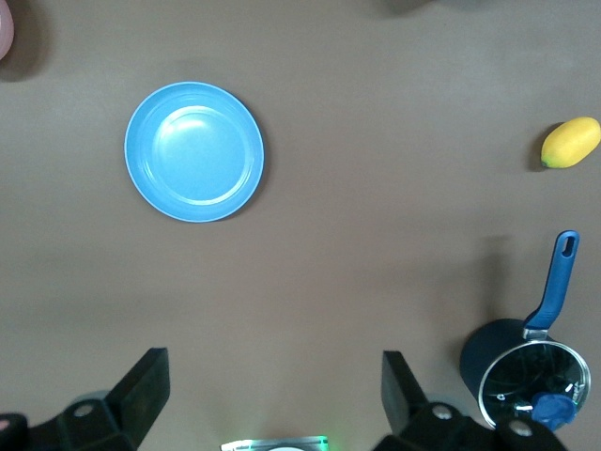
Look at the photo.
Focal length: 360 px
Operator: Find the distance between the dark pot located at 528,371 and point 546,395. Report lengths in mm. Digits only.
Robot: 81
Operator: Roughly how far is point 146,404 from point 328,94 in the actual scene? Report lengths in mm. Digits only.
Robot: 486
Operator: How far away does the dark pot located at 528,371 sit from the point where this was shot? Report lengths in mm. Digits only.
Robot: 584
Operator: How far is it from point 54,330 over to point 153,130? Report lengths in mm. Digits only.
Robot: 378
